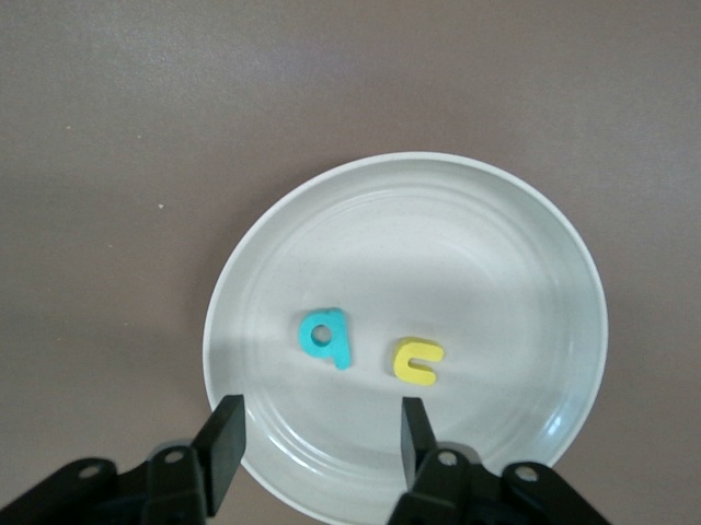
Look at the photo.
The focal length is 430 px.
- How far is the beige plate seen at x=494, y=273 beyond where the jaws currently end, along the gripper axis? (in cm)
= 6.2
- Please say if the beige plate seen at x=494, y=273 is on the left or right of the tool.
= right
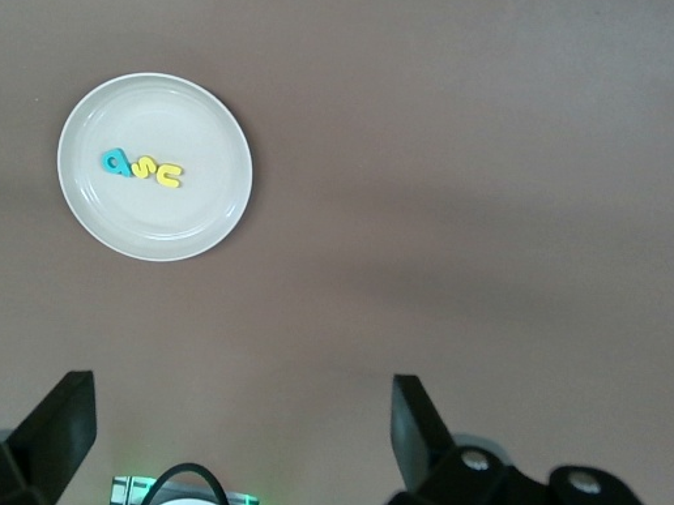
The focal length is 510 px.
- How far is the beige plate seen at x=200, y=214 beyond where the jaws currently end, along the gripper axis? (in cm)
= 39.2
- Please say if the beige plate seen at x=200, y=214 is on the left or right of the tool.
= left
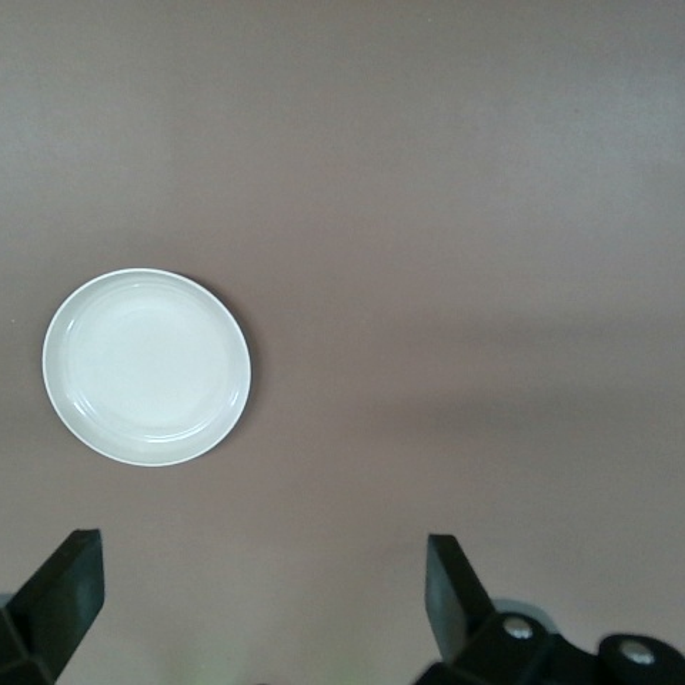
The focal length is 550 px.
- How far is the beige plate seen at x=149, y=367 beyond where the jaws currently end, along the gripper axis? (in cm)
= 39.0
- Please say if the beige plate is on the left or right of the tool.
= left
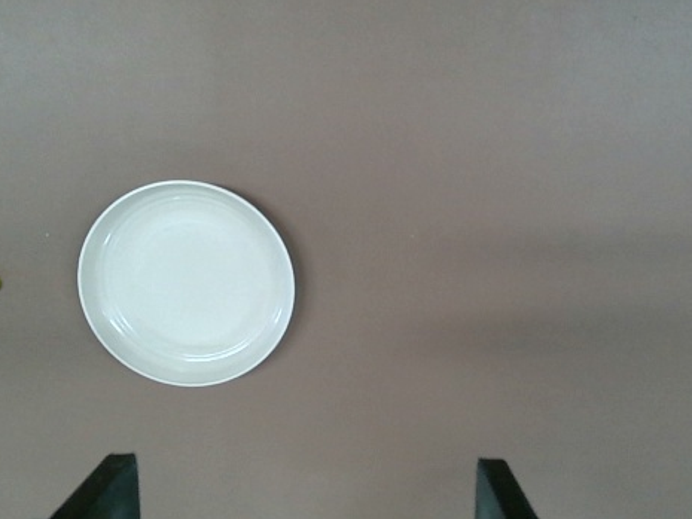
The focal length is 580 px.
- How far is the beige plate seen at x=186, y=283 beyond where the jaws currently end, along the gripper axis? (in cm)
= 39.1
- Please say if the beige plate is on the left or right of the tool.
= left
